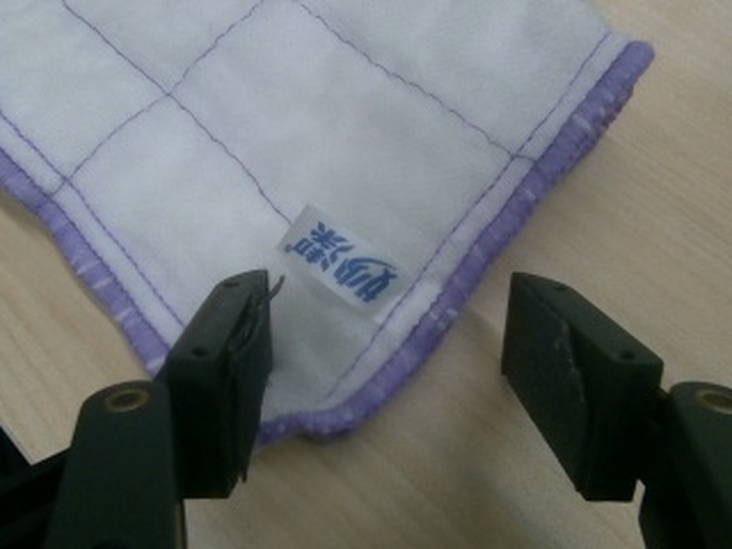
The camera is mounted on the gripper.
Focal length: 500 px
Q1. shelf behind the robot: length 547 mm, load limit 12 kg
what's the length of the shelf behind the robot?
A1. the shelf is listed as 547 mm long.

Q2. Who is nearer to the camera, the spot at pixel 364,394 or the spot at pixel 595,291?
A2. the spot at pixel 364,394

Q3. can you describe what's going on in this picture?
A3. a white cloth with purple stitching and a purple edge is lying on a light wood-look surface. two dark gripper fingers reach in from the bottom, one over the cloth and the other off to its right.

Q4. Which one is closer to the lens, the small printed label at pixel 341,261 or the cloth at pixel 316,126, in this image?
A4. the small printed label

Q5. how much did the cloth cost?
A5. i can't tell what it cost from a photo.

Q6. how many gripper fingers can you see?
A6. there are two gripper fingers in view.

